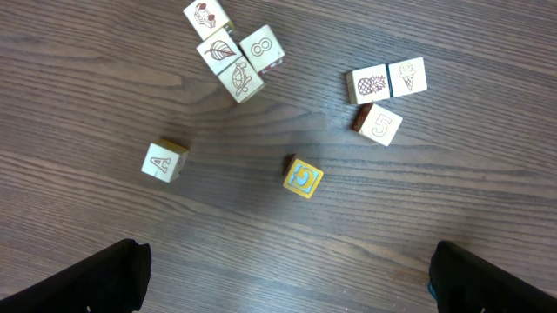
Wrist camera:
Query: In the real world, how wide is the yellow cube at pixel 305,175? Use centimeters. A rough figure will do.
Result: 3 centimeters.
